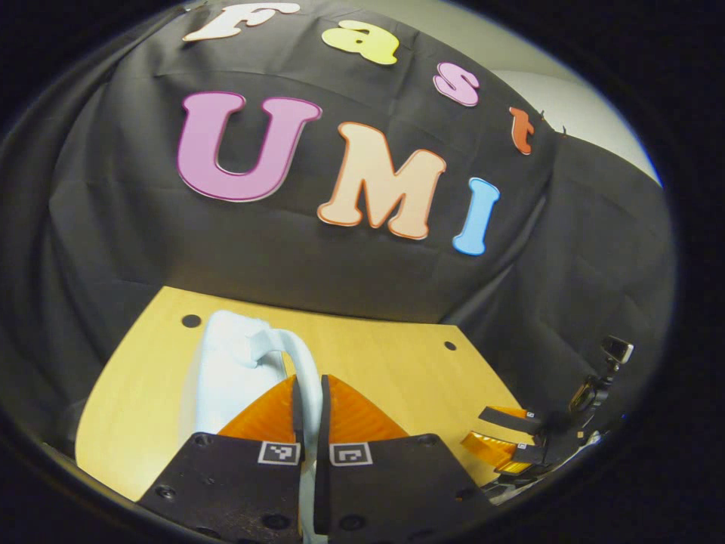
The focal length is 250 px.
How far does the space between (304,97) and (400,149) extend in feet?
0.95

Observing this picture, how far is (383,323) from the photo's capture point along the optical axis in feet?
2.67

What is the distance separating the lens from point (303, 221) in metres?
0.58

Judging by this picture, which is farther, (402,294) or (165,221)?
(402,294)

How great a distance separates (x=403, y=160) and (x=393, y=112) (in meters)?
0.16

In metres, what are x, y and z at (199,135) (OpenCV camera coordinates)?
(-0.345, -0.361, 0.370)

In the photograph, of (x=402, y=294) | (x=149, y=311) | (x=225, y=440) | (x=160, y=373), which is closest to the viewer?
(x=225, y=440)

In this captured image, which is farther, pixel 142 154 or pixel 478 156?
pixel 478 156

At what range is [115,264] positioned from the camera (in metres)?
0.42

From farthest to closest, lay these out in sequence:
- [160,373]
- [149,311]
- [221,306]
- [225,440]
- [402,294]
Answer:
[402,294] > [221,306] > [149,311] > [160,373] > [225,440]

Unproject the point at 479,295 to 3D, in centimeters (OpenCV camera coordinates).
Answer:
(51.9, 11.2, 96.8)

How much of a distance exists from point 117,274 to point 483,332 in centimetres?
147.7

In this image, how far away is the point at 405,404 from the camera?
1.605ft

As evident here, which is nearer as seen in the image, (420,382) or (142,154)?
(142,154)

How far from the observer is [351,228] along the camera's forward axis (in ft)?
2.09

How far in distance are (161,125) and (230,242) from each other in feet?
1.34

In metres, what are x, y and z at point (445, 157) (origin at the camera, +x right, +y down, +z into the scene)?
(0.270, -0.388, 0.631)

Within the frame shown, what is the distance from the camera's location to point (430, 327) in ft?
2.93

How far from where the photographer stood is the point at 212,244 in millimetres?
527

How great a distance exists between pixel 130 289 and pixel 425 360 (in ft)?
3.13

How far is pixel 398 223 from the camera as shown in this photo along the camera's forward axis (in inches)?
26.72

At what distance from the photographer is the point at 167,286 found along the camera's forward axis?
21.50 inches

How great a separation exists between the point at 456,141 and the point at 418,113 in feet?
0.53
